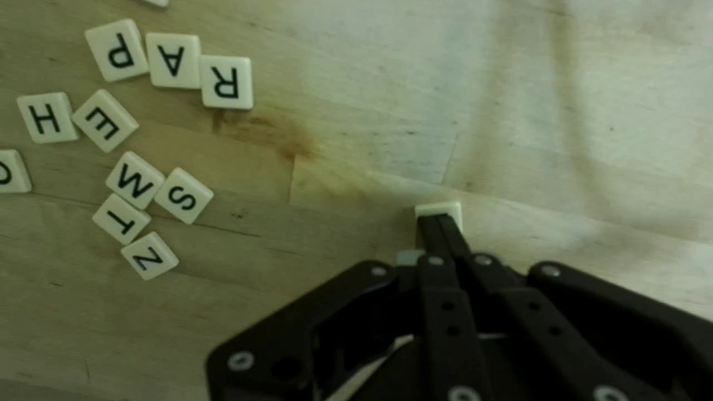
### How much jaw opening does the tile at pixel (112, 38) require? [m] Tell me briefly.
0.019 m wide.

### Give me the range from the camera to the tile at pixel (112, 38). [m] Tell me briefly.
Around 0.148 m.

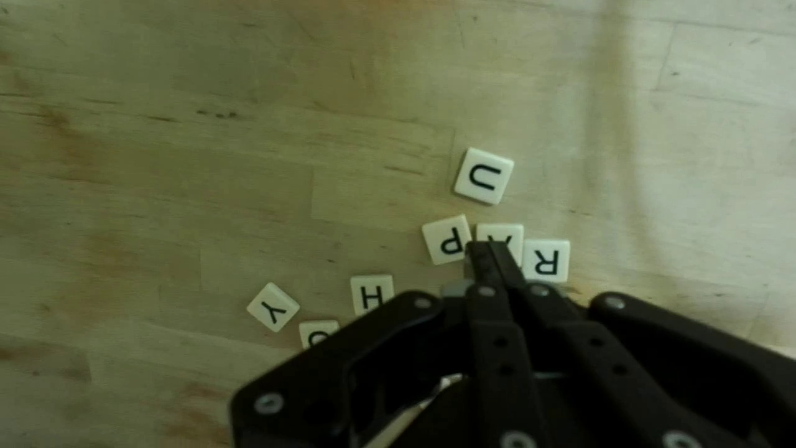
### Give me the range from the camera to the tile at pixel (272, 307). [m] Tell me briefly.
Around 0.211 m.

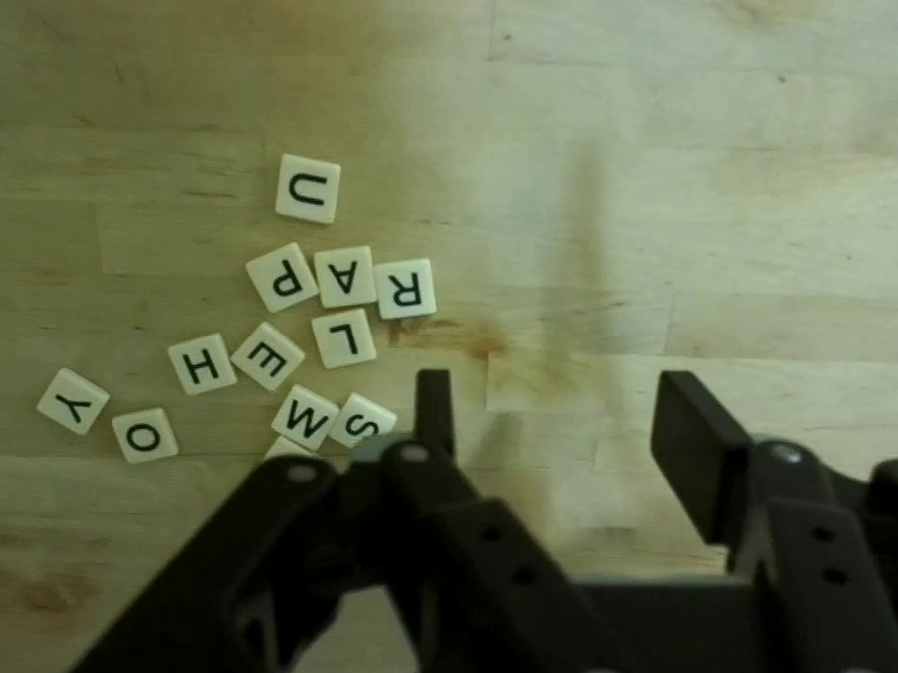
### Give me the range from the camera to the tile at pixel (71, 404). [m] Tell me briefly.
Around 0.255 m.

